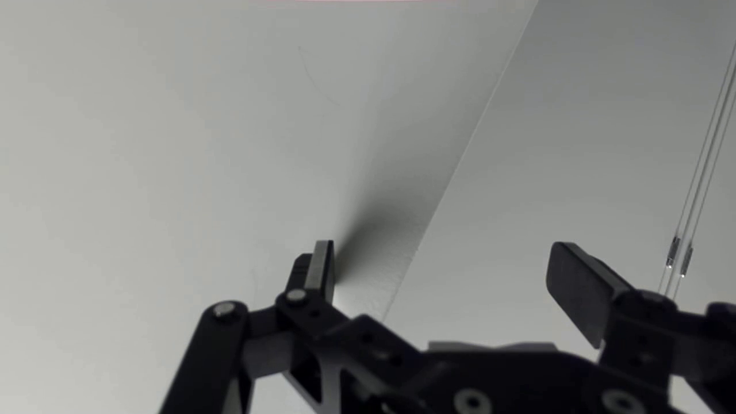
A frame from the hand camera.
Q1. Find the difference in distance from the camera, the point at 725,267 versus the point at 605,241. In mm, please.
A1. 128mm

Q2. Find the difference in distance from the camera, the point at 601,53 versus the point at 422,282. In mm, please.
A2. 129mm

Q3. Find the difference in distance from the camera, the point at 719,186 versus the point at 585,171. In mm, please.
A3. 164mm

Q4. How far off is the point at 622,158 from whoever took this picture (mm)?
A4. 714mm

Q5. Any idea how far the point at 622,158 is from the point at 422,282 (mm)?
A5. 456mm

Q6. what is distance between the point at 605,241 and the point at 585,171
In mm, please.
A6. 132mm

